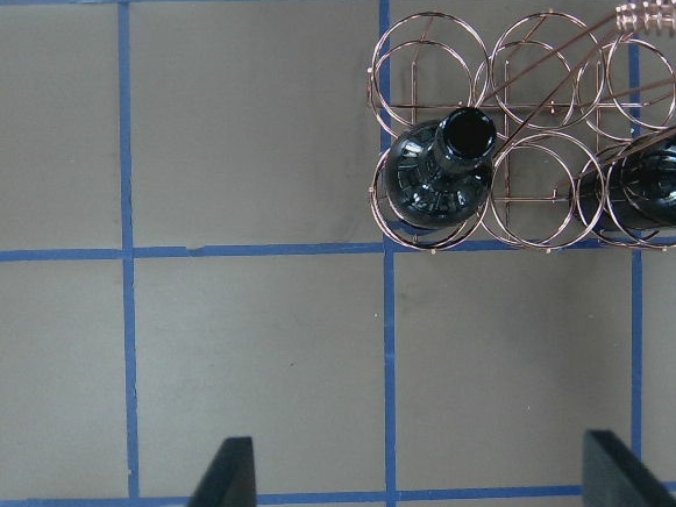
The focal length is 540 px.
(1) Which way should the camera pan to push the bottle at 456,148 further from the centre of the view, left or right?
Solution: left
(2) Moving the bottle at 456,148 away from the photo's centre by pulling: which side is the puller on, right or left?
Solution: right
